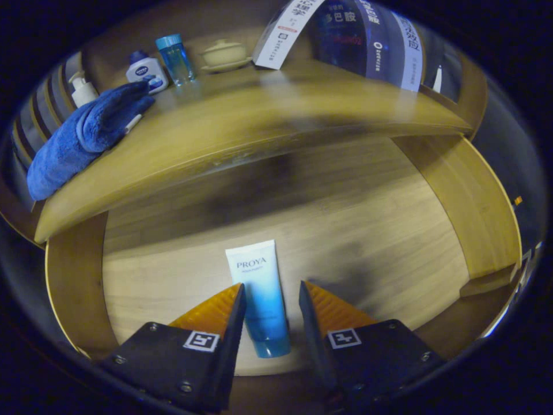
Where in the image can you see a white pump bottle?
(83, 90)

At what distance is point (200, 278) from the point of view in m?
0.18

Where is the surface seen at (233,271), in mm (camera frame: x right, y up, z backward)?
(-41, -69, -166)

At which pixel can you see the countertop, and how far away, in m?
[246,127], 0.102 m

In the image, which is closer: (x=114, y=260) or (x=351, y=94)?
(x=351, y=94)

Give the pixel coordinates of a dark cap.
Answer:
(137, 56)

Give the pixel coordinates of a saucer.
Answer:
(226, 68)

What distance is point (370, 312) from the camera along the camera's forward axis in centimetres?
14.0

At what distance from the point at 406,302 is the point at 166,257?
0.28m

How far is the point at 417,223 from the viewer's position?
6.98 inches

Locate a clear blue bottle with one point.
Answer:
(177,57)

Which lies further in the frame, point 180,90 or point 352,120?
point 180,90

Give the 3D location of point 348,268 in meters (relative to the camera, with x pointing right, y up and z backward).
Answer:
(0.071, -0.069, -0.168)

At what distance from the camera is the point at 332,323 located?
7.9 cm

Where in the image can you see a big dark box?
(362,41)

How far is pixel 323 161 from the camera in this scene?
0.24 m

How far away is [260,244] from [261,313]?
0.08 metres

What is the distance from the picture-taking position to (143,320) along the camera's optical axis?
0.468ft

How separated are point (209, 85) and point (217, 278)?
10.22 inches

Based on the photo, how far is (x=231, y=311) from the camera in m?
0.10

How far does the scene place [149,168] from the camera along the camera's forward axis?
94 mm

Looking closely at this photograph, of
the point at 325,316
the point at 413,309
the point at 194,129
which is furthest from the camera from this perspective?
the point at 413,309

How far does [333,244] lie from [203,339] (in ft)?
0.52
